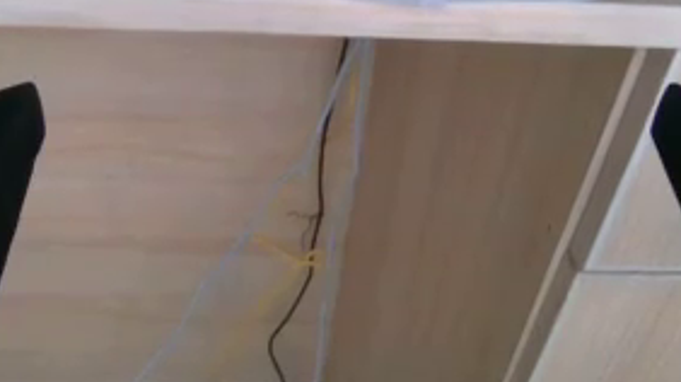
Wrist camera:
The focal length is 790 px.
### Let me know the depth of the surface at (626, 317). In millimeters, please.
451 mm

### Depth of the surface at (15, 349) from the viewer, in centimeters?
112 cm

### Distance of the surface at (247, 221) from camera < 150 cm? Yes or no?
Yes

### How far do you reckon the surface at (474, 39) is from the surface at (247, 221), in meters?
0.72 m

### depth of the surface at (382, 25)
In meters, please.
0.31 m

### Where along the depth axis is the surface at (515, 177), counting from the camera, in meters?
0.49 m

